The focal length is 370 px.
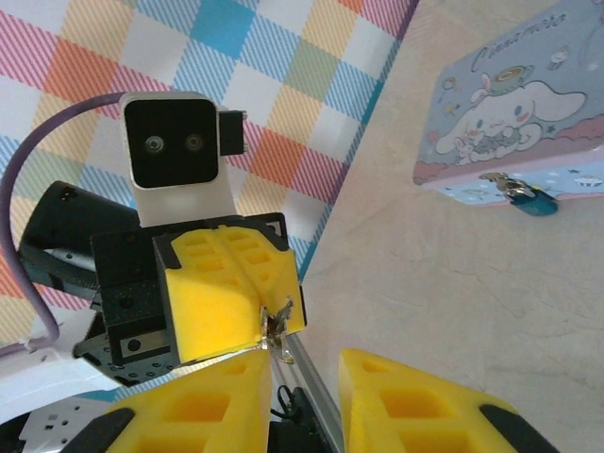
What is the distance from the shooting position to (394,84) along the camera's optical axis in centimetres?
62.9

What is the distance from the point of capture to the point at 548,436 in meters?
0.25

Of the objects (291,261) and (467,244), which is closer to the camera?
(291,261)

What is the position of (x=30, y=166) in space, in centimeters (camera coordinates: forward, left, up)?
(59.8, 43.5, 10.0)

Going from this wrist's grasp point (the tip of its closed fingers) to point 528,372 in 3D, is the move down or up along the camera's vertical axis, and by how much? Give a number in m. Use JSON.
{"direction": "down", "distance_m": 0.075}

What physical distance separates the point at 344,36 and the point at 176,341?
2.311 ft

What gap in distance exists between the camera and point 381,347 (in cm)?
44.1

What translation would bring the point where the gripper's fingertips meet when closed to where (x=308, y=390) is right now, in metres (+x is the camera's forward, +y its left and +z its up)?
(0.465, -0.014, -0.210)

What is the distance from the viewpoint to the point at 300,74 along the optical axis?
2.253 feet

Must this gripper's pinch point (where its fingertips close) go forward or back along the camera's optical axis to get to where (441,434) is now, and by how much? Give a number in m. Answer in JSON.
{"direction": "back", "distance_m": 0.035}

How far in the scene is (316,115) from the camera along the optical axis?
28.08 inches

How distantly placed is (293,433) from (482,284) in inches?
12.48

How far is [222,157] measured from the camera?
0.19 m

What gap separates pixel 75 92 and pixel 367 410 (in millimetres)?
693

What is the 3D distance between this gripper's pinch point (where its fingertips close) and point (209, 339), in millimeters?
44

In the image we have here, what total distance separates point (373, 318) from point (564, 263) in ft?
0.78

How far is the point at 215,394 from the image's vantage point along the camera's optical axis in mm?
71

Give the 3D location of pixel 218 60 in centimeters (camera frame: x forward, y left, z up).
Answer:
(64.1, 13.7, 29.0)

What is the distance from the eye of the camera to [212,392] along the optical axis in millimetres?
71

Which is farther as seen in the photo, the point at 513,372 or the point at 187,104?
the point at 513,372

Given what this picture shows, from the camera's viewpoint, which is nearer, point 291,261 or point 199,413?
point 199,413

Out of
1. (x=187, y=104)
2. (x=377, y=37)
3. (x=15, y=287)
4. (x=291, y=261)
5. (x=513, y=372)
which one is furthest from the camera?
(x=377, y=37)

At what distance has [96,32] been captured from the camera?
0.58 meters

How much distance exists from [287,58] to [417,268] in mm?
459

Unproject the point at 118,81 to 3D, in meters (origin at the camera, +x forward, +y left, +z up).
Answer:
(0.605, 0.295, 0.241)

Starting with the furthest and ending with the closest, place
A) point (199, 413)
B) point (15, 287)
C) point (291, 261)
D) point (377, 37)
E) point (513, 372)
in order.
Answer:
point (377, 37) → point (15, 287) → point (513, 372) → point (291, 261) → point (199, 413)

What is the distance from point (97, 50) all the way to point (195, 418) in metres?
0.68
